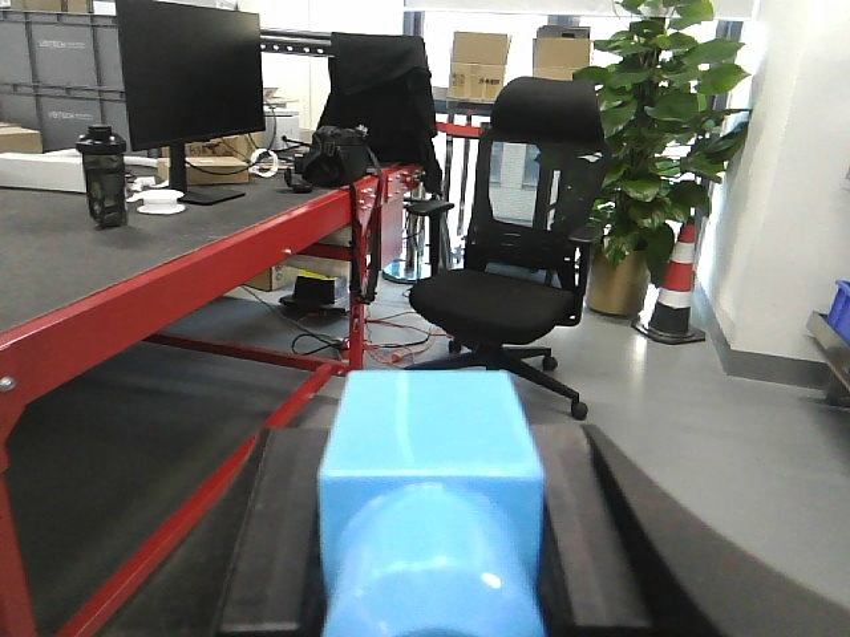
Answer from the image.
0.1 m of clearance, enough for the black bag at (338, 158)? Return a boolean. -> false
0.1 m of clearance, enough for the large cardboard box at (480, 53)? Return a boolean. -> false
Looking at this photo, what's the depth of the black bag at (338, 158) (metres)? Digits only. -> 1.88
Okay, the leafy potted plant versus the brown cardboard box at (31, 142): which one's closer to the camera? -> brown cardboard box
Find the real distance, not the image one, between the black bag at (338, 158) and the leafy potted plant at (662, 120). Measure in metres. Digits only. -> 1.49
